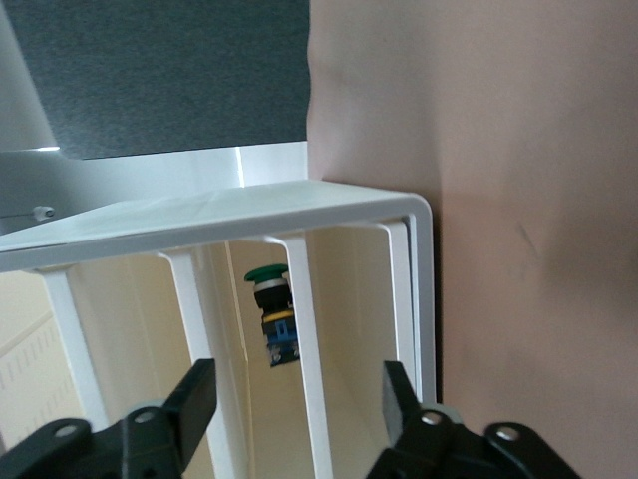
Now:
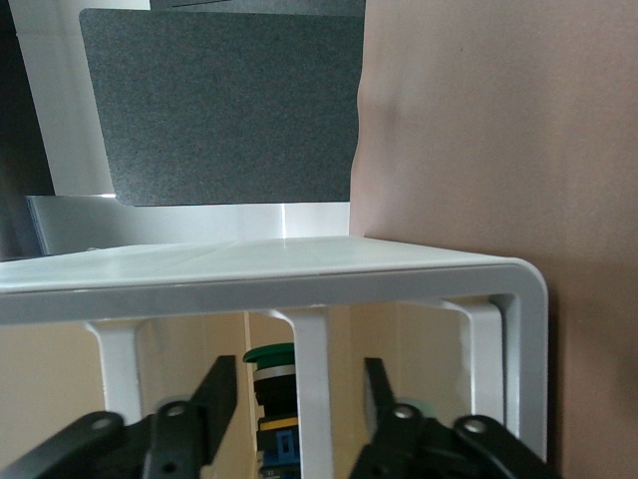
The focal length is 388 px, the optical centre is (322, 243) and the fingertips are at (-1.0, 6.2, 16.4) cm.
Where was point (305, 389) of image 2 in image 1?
[297, 287]
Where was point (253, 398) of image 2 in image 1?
[255, 304]
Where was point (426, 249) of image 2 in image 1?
[363, 190]
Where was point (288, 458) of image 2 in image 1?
[284, 337]
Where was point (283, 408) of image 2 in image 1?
[277, 307]
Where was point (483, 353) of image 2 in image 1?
[398, 253]
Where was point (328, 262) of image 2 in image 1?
[301, 204]
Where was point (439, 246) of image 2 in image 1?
[374, 187]
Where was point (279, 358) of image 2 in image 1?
[269, 275]
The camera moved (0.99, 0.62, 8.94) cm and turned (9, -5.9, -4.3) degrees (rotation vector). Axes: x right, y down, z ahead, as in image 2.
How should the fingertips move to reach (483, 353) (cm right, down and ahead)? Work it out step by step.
Match in image 1: (398, 253)
Lens distortion: small
Corrected for the turn = (398, 253) rotated by (-9, 5.9, 4.3) degrees = (439, 323)
Parallax in x = 439 - 483 = -44 px
Pixels from centre = 439 - 322 = 117 px
Depth = (focal length * move right - pixels from centre * move ahead) / parallax = (388 * 0.99 - 117 * 8.94) / (-44) = (384.12 - 1045.98) / (-44) = -661.86 / (-44) = 15.0 cm
Right of the camera = (x - centre x) * depth / focal length = (483 - 322) * 15.0 / 388 = 6.2 cm
Down from the camera = (y - centre y) * depth / focal length = (353 - 243) * 15.0 / 388 = 4.3 cm
Offset = (right, down, depth) - fingertips = (6.2, 4.3, 15.0) - (-1.0, 6.2, 16.4) = (7.2, -1.9, -1.4) cm
Between the fingers? no
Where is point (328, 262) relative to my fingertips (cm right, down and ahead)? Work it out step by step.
Match in image 1: (301, 204)
Lens distortion: small
Corrected for the turn = (301, 204) rotated by (-9, 5.9, 4.3) degrees = (342, 265)
Parallax in x = 342 - 328 = 14 px
Pixels from centre = 342 - 322 = 20 px
Depth = (focal length * move right - pixels from centre * move ahead) / parallax = (388 * 0.99 - 20 * 8.94) / 14 = (384.12 - 178.8) / 14 = 205.32 / 14 = 14.7 cm
Right of the camera = (x - centre x) * depth / focal length = (328 - 322) * 14.7 / 388 = 0.2 cm
Down from the camera = (y - centre y) * depth / focal length = (262 - 243) * 14.7 / 388 = 0.7 cm
Offset = (right, down, depth) - fingertips = (0.2, 0.7, 14.7) - (-1.0, 6.2, 16.4) = (1.2, -5.5, -1.7) cm
Between the fingers? no
